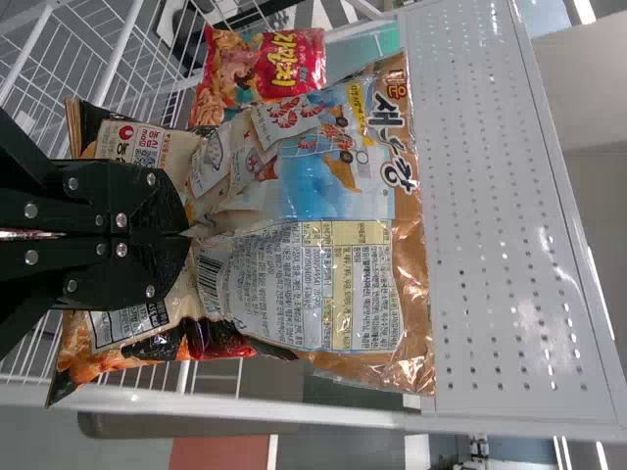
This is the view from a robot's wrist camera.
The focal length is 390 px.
distance camera the surface at <577, 95>
I need it in centimeters. Roughly is fine. Answer: ~156 centimetres
What distance separates the surface at <600, 370> from the camera? I need it in centimeters. Roughly is fine. Answer: ~38 centimetres
Which one's nearer, the surface at <224, 45> or the surface at <589, 352>? Answer: the surface at <589, 352>
Estimate the camera's range to the surface at <352, 413>. I need it in centimeters. Roughly is fine. Answer: ~45 centimetres
If I drew a straight line from the surface at <224, 45> to the surface at <352, 413>, how long would it be? I need it in centimeters. Roughly is fine. Answer: ~65 centimetres
